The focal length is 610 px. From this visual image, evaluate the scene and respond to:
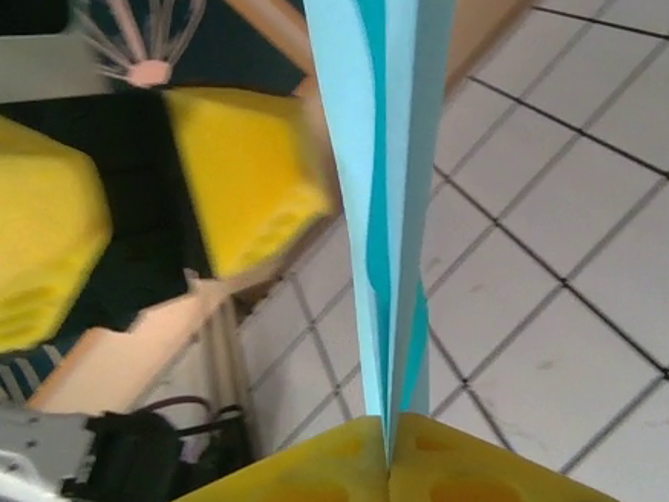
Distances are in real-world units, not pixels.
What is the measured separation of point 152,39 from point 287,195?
0.564 metres

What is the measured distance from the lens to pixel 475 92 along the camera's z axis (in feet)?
2.056

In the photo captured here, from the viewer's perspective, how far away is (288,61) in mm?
681

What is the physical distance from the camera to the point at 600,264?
0.396 metres

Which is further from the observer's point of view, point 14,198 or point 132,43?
point 132,43

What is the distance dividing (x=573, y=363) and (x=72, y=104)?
0.321 metres

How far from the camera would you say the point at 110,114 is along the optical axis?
0.593 ft

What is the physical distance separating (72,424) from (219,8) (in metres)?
0.429

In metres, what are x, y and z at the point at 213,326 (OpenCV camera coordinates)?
(-0.153, 0.096, 0.786)

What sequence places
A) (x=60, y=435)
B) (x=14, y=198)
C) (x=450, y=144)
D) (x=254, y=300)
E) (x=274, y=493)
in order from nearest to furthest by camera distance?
1. (x=274, y=493)
2. (x=14, y=198)
3. (x=60, y=435)
4. (x=450, y=144)
5. (x=254, y=300)

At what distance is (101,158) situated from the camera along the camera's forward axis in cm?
18.1

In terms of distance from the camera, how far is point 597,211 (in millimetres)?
421

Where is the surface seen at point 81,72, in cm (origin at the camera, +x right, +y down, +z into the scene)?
(-7.7, -5.5, 18.7)

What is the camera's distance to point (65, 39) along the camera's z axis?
18.3cm

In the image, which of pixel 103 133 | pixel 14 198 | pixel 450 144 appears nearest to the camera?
pixel 14 198

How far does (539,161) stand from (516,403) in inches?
8.26

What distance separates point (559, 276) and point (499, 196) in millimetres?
113

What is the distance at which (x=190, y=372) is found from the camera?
763 mm

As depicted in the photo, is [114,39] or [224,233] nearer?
[224,233]

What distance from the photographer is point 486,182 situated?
1.747 ft

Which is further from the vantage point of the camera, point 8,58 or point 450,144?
point 450,144

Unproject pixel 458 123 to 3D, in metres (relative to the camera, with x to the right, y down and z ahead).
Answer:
(0.129, -0.133, 0.617)

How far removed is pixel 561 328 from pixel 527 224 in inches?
4.04
